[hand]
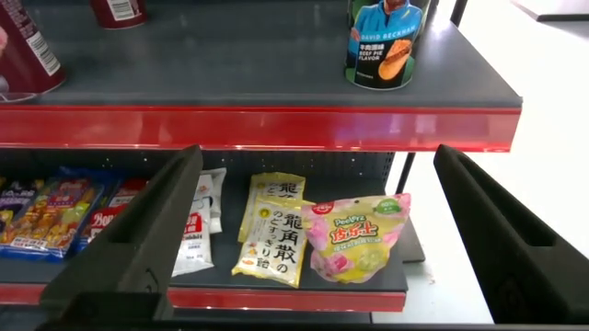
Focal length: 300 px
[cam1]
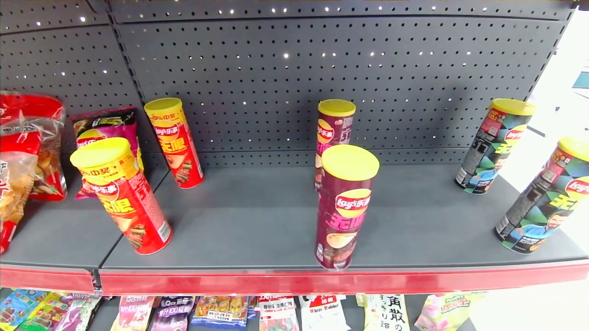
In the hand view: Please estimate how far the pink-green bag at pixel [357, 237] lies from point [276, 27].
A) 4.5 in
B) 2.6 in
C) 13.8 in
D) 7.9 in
C
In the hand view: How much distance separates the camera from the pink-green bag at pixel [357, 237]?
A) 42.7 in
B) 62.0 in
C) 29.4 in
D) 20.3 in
D
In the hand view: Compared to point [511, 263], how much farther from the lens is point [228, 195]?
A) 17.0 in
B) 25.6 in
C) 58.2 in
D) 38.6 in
B
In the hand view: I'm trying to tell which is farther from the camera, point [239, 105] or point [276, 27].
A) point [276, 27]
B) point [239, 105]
A
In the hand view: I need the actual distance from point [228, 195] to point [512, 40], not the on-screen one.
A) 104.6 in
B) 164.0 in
A
